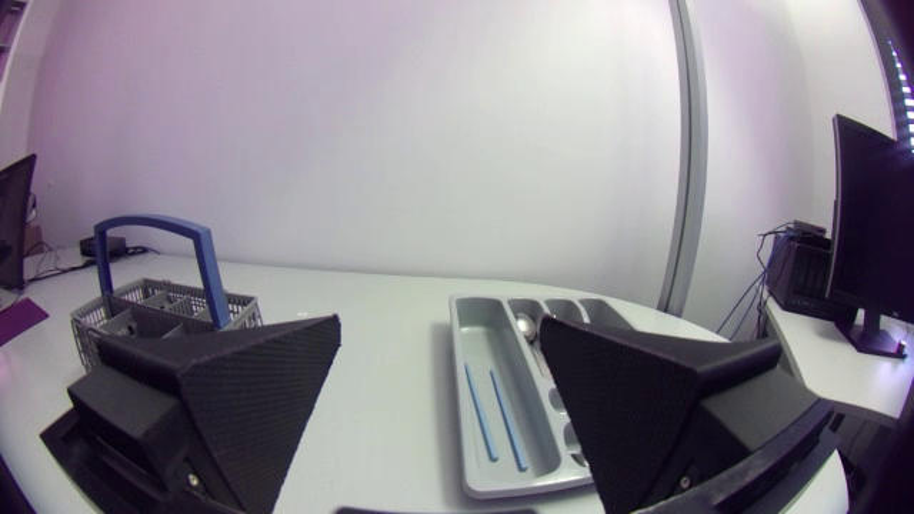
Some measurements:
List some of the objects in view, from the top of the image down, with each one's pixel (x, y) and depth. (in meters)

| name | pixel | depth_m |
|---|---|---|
| metal spoon | [526, 324] | 0.506 |
| gray cutlery tray | [517, 436] | 0.285 |

